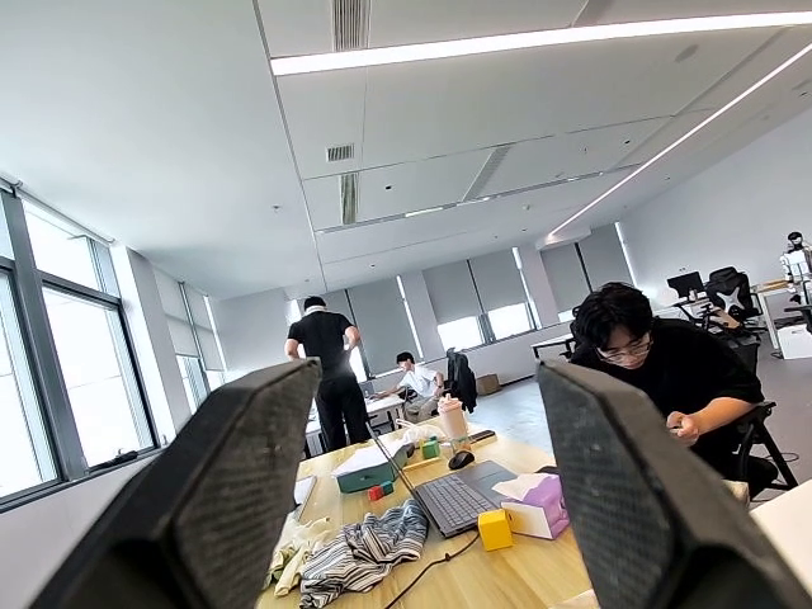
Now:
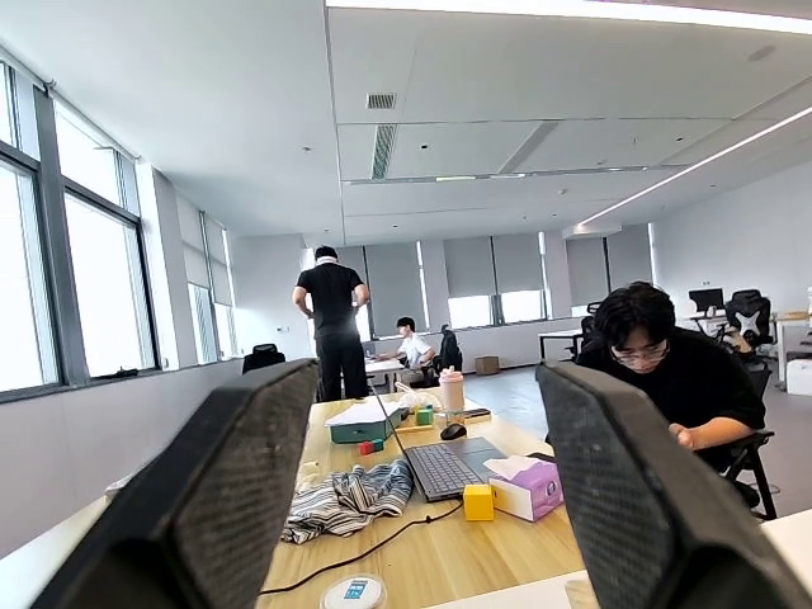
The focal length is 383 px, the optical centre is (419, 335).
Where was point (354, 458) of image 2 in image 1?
[365, 506]
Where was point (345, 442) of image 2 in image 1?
[354, 490]
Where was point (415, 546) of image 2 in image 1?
[438, 587]
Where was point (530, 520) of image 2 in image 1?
[549, 538]
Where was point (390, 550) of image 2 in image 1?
[412, 596]
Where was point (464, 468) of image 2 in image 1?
[477, 496]
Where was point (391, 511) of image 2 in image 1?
[409, 556]
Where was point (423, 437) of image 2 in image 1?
[431, 470]
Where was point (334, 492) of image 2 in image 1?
[348, 547]
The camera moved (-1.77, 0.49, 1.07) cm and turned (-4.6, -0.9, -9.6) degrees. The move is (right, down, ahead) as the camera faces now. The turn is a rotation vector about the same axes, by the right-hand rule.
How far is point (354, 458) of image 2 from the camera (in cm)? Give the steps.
Match in image 1: (365, 506)
Lens distortion: small
Corrected for the turn = (365, 506) rotated by (4.6, 0.9, 9.6) degrees = (348, 460)
Disparity in x = 348 - 354 = -6 px, too small to triangulate
Depth ≈ 107.6 cm
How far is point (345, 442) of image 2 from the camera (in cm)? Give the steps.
Match in image 1: (354, 490)
Lens distortion: small
Corrected for the turn = (354, 490) rotated by (4.6, 0.9, 9.6) degrees = (340, 443)
Disparity in x = 340 - 345 = -5 px, too small to triangulate
Depth ≈ 123.1 cm
